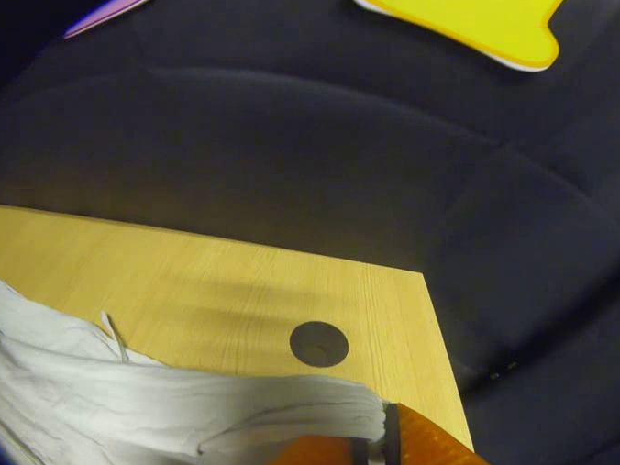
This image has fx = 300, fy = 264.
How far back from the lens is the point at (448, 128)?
About 21.5 centimetres

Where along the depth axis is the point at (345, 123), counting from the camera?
About 23.2 centimetres

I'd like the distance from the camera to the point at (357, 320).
About 26.6 centimetres

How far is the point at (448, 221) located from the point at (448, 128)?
About 11.9 centimetres

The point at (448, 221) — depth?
About 28.7 centimetres

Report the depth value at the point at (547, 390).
About 23.8 centimetres

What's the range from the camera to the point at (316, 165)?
About 26.8 centimetres

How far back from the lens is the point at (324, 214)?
About 30.8 centimetres

